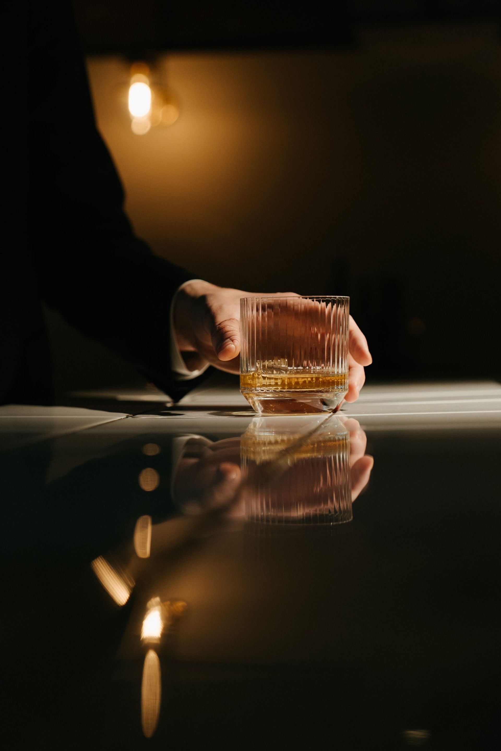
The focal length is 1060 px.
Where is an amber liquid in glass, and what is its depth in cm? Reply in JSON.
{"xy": [293, 381], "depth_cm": 78.6}
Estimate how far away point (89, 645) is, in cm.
39.8
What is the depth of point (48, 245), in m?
1.145
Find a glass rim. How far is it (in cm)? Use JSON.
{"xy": [297, 297], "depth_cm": 80.7}
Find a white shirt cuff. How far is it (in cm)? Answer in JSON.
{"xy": [175, 349], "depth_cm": 96.8}
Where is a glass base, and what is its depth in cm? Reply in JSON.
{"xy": [293, 401], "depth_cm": 79.9}
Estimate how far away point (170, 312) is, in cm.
96.7
